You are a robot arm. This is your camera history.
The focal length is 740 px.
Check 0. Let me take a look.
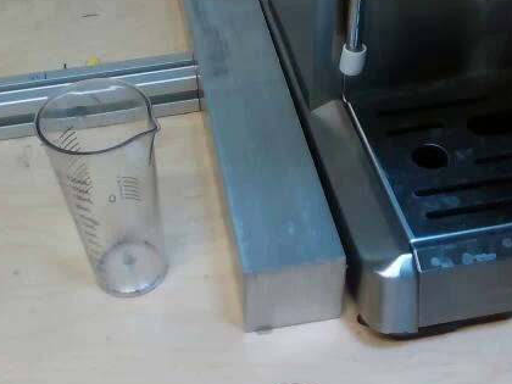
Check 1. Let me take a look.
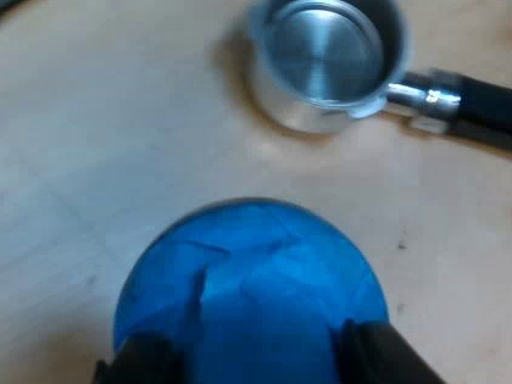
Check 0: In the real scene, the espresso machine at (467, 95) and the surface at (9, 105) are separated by 28.9 cm, point to point.
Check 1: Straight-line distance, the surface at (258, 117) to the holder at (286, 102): 3.0 cm.
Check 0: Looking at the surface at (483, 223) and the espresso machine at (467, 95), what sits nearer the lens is the surface at (483, 223).
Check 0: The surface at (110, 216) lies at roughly 35.3 cm from the camera.
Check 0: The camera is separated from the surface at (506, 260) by 35.2 cm.
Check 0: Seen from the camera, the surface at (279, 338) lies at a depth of 38.4 cm.
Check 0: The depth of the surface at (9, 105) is 48.9 cm.
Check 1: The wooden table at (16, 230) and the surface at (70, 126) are 4.7 cm apart.
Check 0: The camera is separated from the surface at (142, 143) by 32.8 cm.
